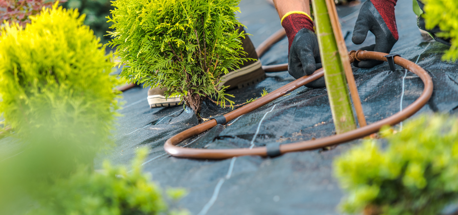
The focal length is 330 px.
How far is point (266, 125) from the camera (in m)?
0.572
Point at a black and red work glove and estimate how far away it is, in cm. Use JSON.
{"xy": [302, 46], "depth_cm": 69.9}
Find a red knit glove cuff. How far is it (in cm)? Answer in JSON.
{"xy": [296, 25], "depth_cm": 75.6}
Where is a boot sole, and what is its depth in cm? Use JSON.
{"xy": [244, 76], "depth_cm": 89.8}
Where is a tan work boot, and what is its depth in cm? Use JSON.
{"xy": [228, 79], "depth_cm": 87.9}
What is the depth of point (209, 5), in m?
0.631
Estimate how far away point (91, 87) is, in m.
0.443
